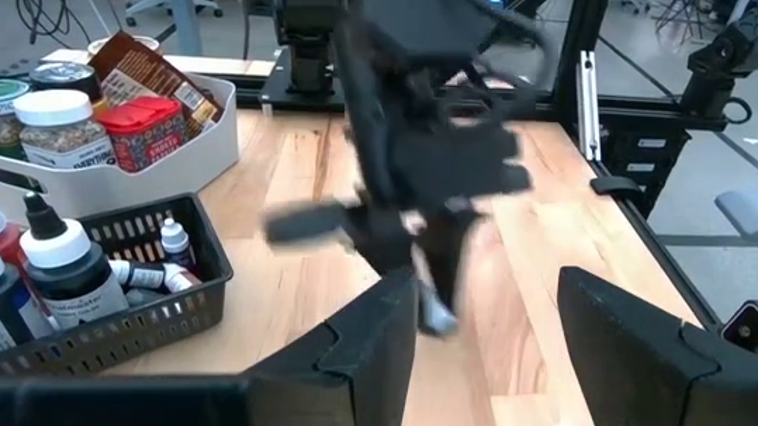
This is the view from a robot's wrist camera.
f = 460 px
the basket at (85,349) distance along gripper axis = 5 in
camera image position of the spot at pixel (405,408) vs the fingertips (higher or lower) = lower
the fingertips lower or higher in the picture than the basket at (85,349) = higher
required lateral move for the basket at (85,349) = left
